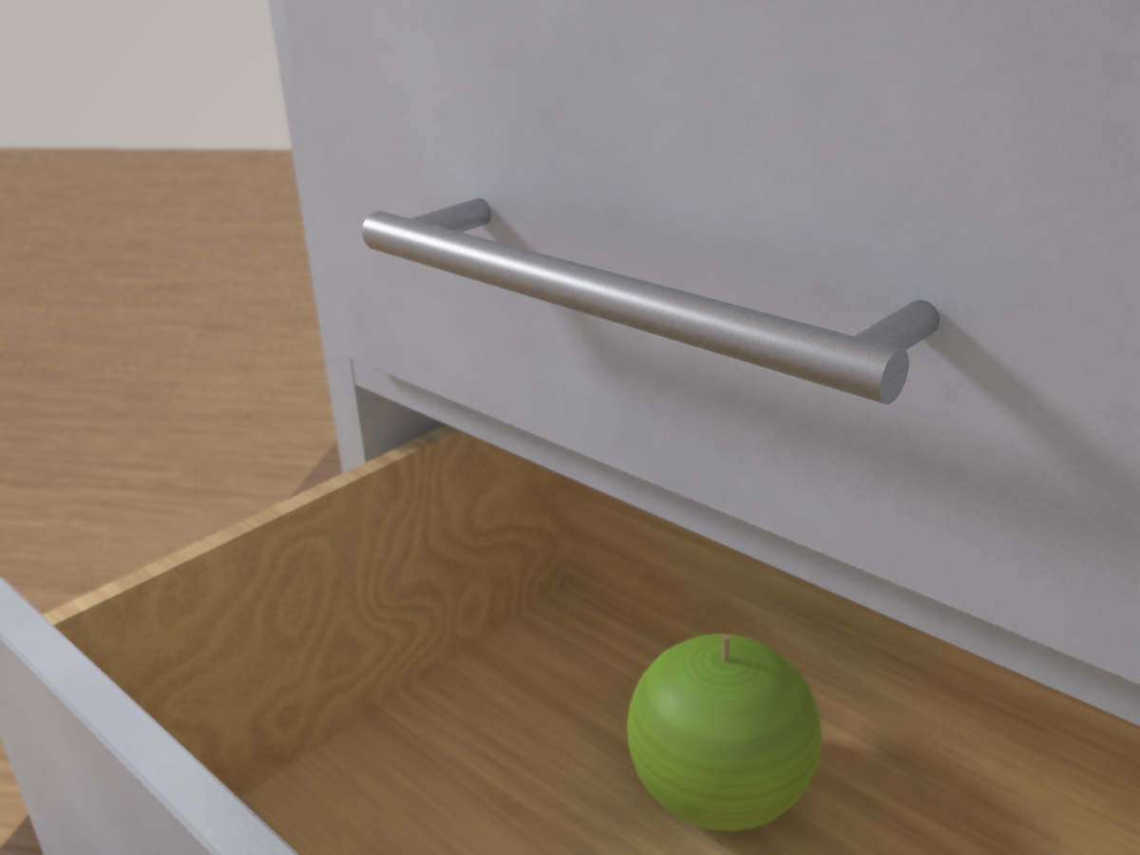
**distance from camera to the spot at pixel x=101, y=571? [cm] Number only.**
210.0

**distance from camera to the spot at pixel x=457, y=210? [cm] Number only.**
30.6

**distance from camera to the spot at pixel x=537, y=594? [cm] Number only.**
51.6

**distance from camera to the spot at pixel x=1087, y=719? [cm] Number only.**
35.6

**distance from camera to the spot at pixel x=647, y=693? [cm] Number only.**
38.2

**distance from camera to the spot at pixel x=715, y=840? [cm] Number only.**
38.9

